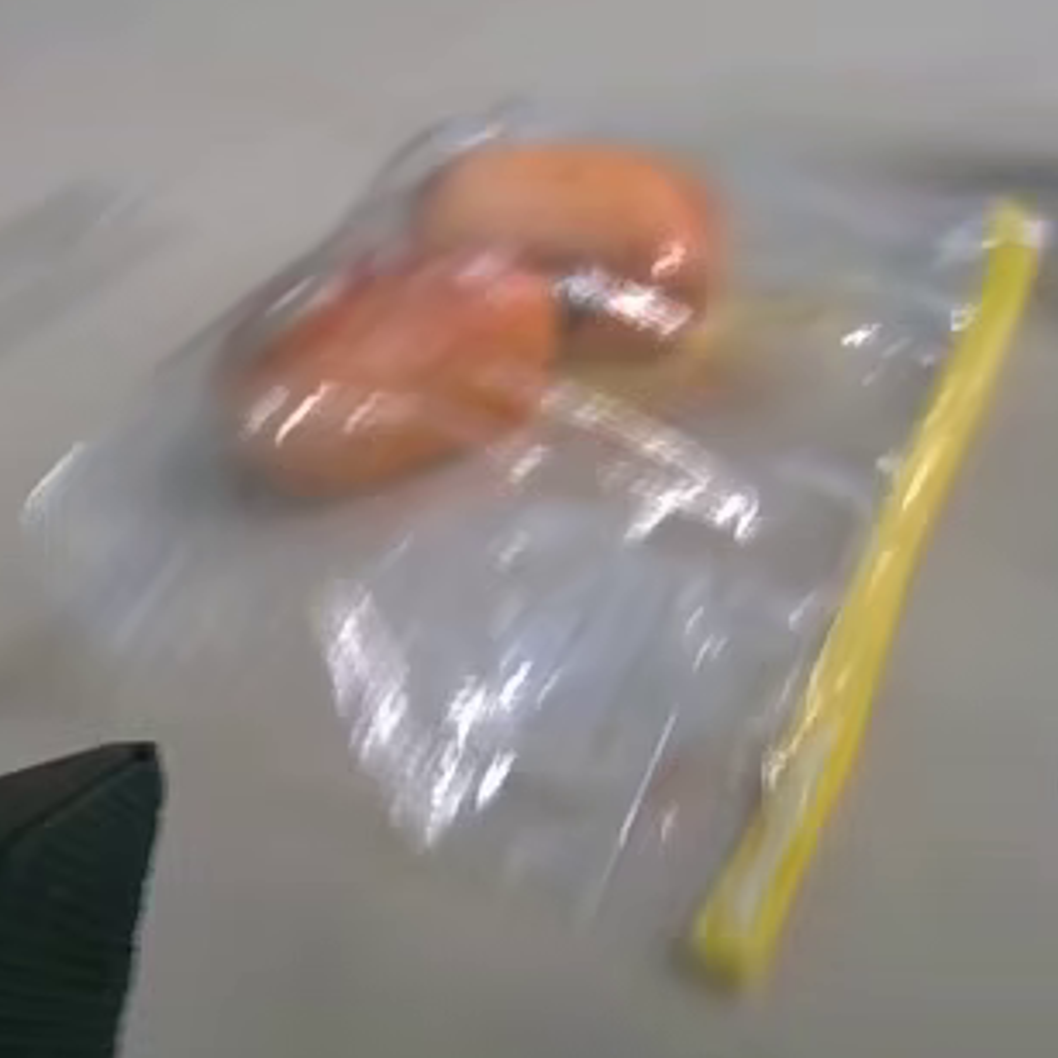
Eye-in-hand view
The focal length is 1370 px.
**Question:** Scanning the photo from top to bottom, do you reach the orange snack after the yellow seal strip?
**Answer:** No.

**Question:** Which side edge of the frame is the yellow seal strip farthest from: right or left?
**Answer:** Left.

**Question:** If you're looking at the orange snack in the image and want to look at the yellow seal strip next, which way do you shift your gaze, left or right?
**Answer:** Right.

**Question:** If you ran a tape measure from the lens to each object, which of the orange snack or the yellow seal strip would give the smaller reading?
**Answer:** The yellow seal strip.

